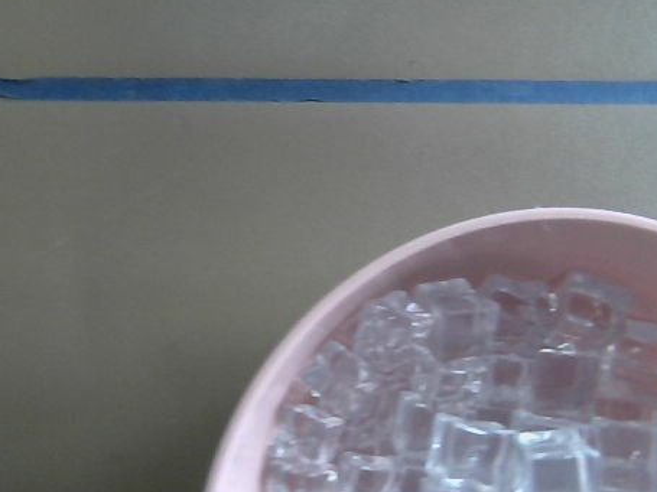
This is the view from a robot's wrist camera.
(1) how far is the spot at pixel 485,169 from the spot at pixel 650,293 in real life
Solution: It comes to 9.2 cm.
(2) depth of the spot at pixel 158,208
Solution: Looks like 28.5 cm.
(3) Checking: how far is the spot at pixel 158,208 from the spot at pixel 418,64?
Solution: Best guess: 12.9 cm.
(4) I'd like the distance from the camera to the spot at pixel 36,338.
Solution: 27.7 cm or so.
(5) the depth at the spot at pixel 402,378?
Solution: I'd estimate 22.9 cm.
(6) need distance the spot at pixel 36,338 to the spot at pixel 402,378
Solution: Approximately 15.6 cm.
